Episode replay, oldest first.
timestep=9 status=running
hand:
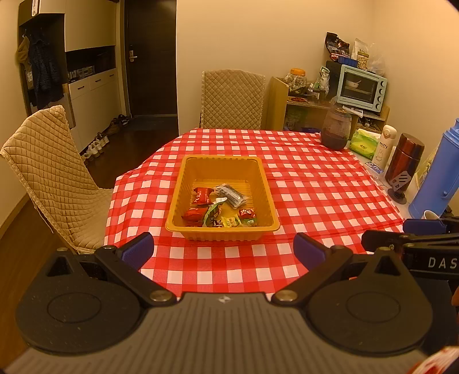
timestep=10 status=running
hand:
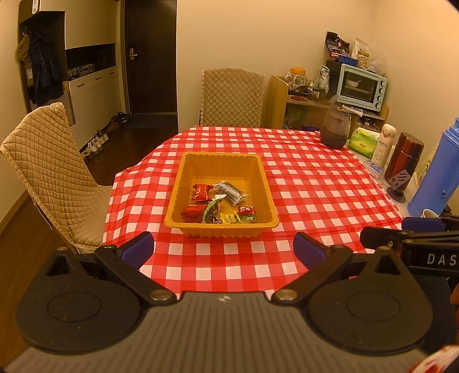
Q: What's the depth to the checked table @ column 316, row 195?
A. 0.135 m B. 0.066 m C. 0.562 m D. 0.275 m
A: C
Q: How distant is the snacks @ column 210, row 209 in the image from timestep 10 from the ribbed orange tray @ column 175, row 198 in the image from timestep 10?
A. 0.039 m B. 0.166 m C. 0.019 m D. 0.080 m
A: D
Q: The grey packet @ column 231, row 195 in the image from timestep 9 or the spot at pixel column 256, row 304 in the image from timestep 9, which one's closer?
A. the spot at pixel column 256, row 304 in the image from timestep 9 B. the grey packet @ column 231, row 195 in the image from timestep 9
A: A
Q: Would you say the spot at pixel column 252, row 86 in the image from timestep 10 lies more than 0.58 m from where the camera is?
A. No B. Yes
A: B
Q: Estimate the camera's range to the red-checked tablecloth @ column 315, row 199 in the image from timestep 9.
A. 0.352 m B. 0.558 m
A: B
